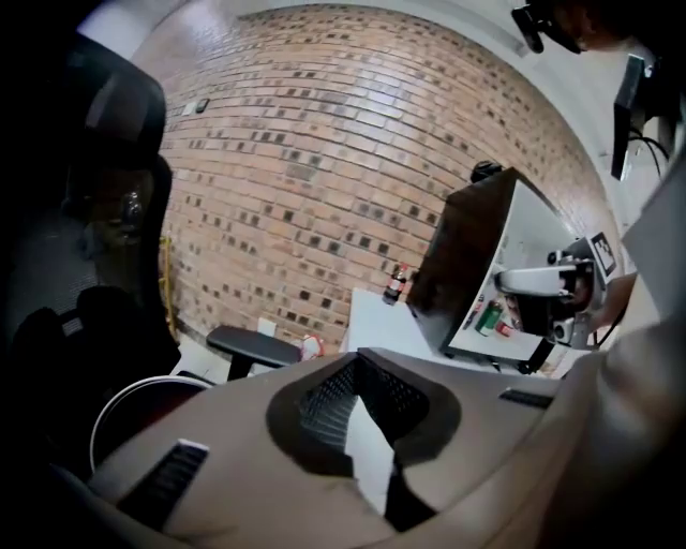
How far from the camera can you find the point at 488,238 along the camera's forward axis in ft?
0.955

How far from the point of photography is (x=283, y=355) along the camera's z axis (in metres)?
0.342

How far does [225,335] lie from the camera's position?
1.056 ft

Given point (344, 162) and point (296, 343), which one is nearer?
point (344, 162)

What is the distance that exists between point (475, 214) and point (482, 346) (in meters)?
0.363

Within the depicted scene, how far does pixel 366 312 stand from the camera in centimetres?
48.0

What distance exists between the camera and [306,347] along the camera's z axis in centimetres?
72.7

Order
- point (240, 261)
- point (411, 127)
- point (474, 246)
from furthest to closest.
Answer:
point (240, 261), point (411, 127), point (474, 246)

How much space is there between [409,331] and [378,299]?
196 millimetres

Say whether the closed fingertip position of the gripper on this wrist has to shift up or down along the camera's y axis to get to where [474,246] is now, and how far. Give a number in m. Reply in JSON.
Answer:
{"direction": "up", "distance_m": 0.111}

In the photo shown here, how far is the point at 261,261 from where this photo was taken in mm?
643

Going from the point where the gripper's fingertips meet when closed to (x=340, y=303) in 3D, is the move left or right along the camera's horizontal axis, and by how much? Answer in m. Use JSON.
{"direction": "left", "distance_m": 0.068}

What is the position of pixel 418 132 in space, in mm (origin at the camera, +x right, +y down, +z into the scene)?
(255, -546, 499)

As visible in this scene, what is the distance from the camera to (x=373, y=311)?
0.500 meters

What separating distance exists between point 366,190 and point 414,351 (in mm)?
551

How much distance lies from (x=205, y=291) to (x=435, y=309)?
1065 millimetres

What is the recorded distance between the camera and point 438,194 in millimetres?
560

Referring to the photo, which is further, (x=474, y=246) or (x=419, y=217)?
(x=419, y=217)

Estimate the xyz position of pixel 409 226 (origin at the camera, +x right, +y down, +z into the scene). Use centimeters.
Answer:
(21.6, -16.7, 59.7)

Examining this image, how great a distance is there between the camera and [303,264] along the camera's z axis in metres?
0.642

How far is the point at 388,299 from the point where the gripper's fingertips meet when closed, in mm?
482

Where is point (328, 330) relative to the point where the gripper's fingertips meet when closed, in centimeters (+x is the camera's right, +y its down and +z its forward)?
(-12.7, 23.1, 60.5)

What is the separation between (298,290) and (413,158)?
0.712m

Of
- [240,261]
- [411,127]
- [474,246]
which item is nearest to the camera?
[474,246]

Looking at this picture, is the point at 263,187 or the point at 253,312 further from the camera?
the point at 253,312

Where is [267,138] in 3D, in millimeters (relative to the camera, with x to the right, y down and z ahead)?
(-364, -550, 516)

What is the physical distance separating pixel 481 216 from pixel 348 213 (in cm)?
43.5
